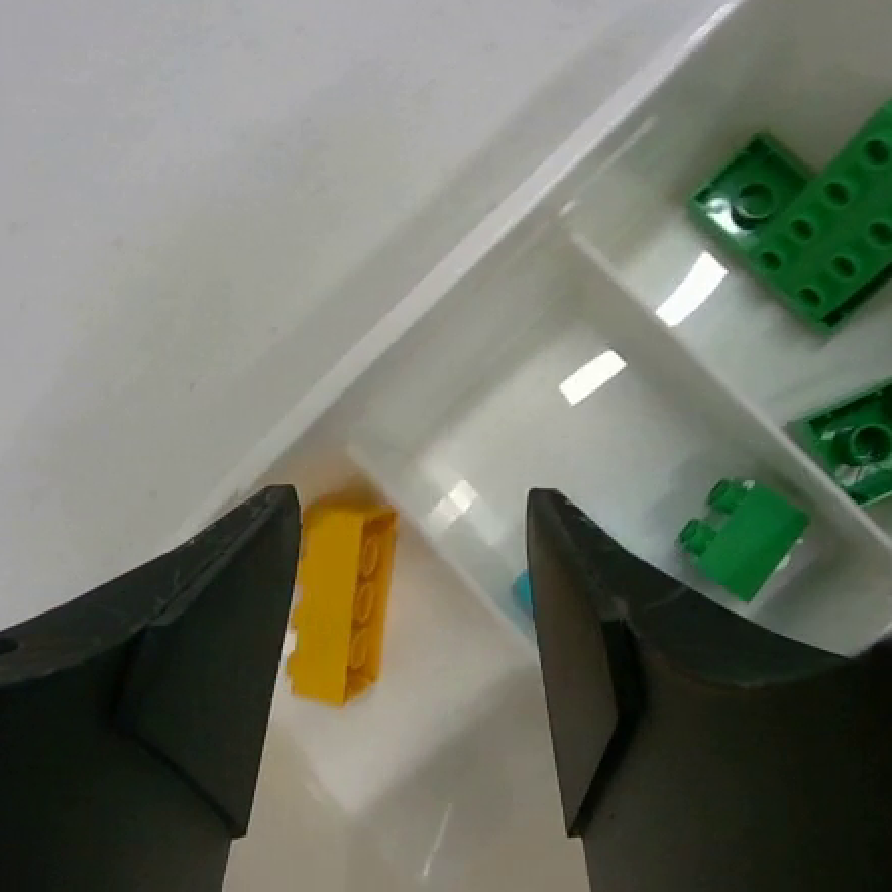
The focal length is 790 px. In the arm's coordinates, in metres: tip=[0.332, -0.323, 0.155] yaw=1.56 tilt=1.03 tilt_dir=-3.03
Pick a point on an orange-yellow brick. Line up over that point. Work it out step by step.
Orange-yellow brick: pixel (348, 547)
Spot straight below the gripper: (510, 512)
Offset right in the picture ≈ -0.049 m
Offset up in the picture ≈ -0.012 m
Picture right, in the arm's axes = (cos(yaw), sin(yaw)) = (cos(1.56), sin(1.56)) = (0.011, 1.000)
Picture up, in the arm's axes = (-sin(yaw), cos(yaw)) = (-1.000, 0.011)
Move = offset right × picture right + offset up × picture up = -0.049 × (0.011, 1.000) + (-0.012) × (-1.000, 0.011) = (0.011, -0.049) m
Target = tip + move = (0.332, -0.323) + (0.011, -0.049) = (0.343, -0.372) m
Length of the move = √(0.011² + (-0.049)²) = 0.050 m
Lined up before the move (within 0.02 m)? 0.050 ≥ 0.02, so no
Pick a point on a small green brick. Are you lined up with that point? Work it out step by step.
Small green brick: pixel (872, 438)
Spot straight below the gripper: (510, 512)
Offset right in the picture ≈ 0.116 m
Offset up in the picture ≈ 0.021 m
Picture right, in the arm's axes = (cos(yaw), sin(yaw)) = (cos(1.56), sin(1.56)) = (0.011, 1.000)
Picture up, in the arm's axes = (-sin(yaw), cos(yaw)) = (-1.000, 0.011)
Move = offset right × picture right + offset up × picture up = 0.116 × (0.011, 1.000) + 0.021 × (-1.000, 0.011) = (-0.020, 0.116) m
Target = tip + move = (0.332, -0.323) + (-0.020, 0.116) = (0.312, -0.207) m
Length of the move = √((-0.020)² + 0.116²) = 0.118 m
Lined up (within 0.02 m)? 0.118 ≥ 0.02, so no
